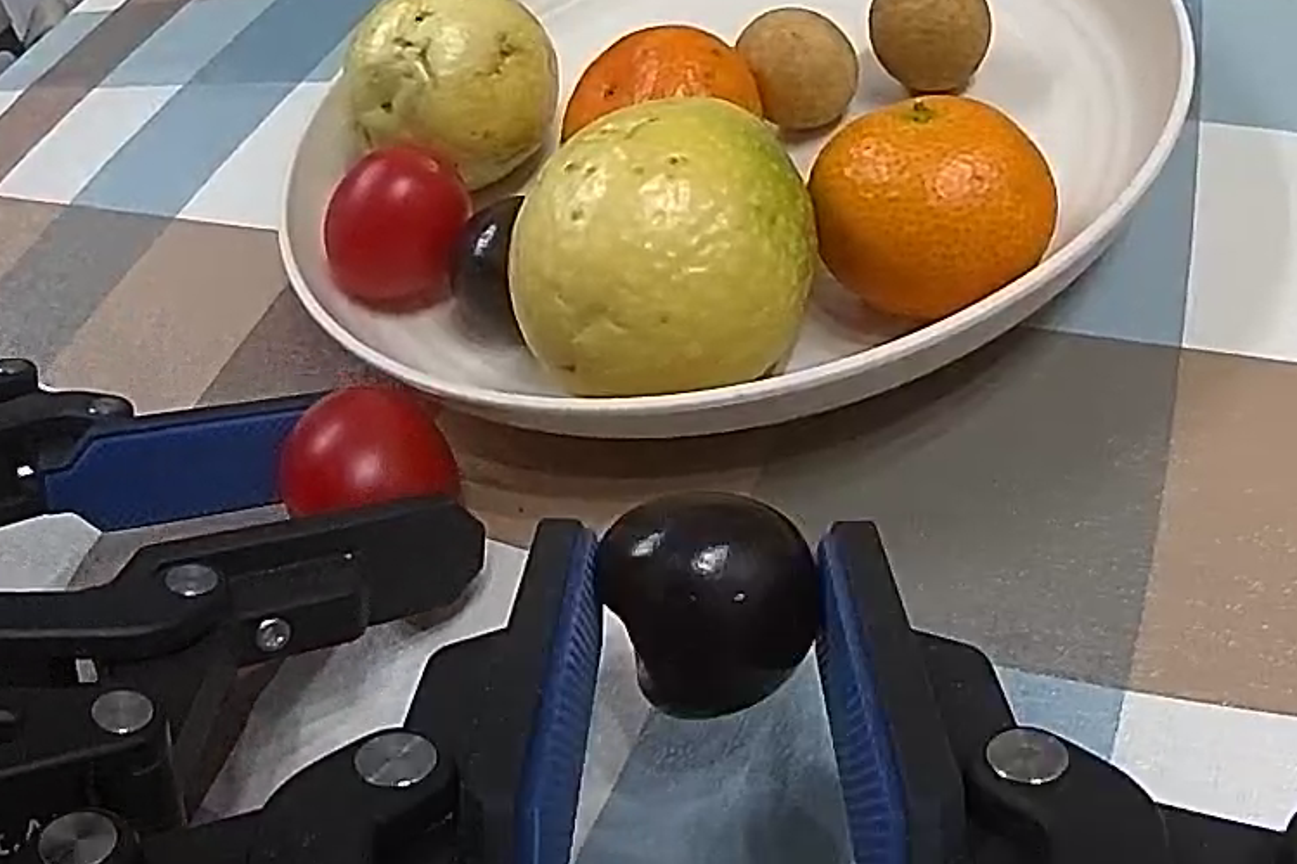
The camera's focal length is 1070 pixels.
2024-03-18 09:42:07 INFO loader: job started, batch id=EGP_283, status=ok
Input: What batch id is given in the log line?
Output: The batch id is EGP_283.
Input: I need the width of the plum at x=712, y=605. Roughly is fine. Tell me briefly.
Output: Looks like 2 centimeters.
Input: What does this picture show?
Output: Two black grippers with blue pads hold a shiny dark object and a round red one near a white dish of fruit on a checked cloth.
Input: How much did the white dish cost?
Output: Can't tell from the photo.
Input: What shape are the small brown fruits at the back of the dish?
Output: They are round, like little balls.
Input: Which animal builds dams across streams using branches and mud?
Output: The beaver.
